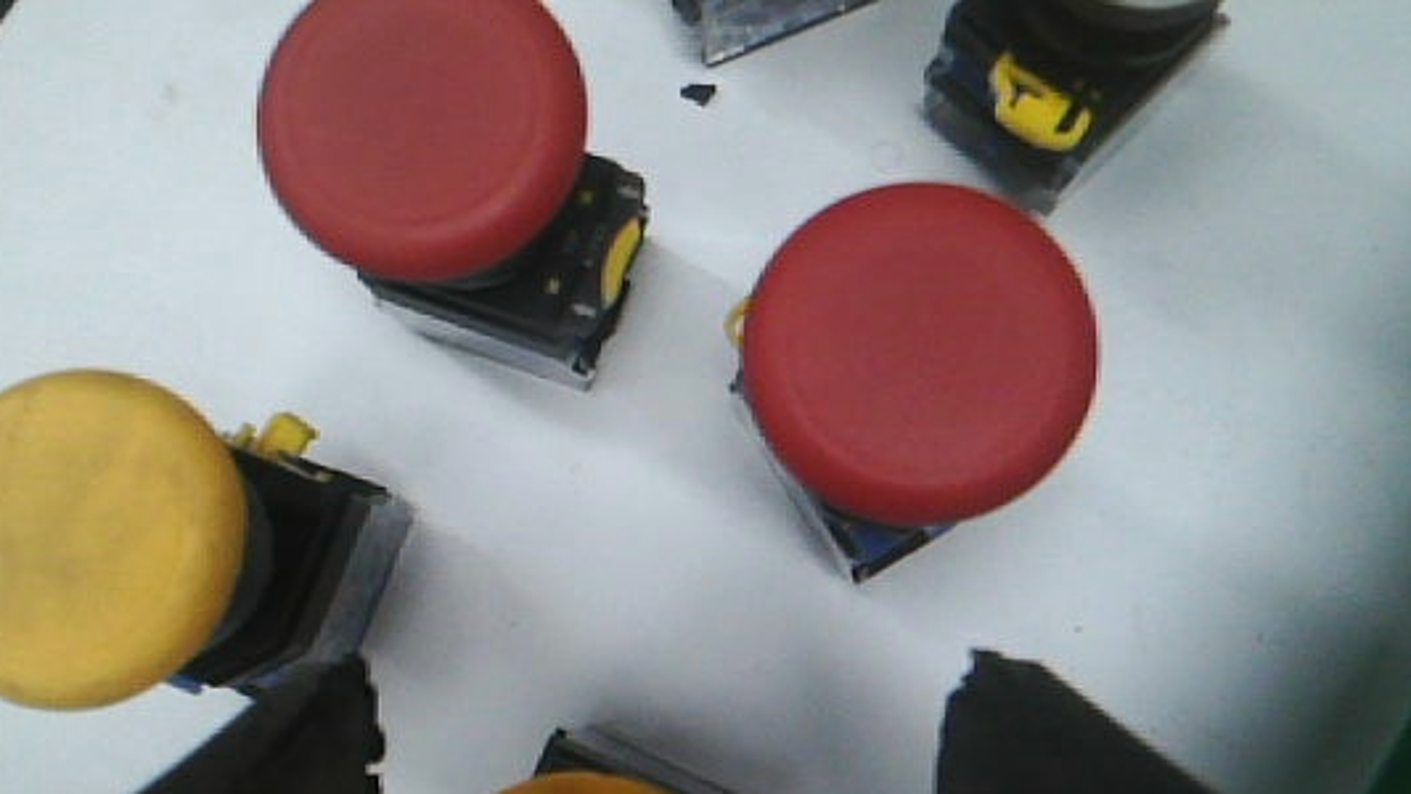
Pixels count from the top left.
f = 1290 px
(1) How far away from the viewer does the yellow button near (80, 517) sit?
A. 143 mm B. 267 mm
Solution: A.
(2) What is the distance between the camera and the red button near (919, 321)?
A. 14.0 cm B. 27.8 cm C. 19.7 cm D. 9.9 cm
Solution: A.
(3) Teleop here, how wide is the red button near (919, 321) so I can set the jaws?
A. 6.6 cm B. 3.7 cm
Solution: B.
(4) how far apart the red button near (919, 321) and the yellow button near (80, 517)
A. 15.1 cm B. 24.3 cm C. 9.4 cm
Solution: C.
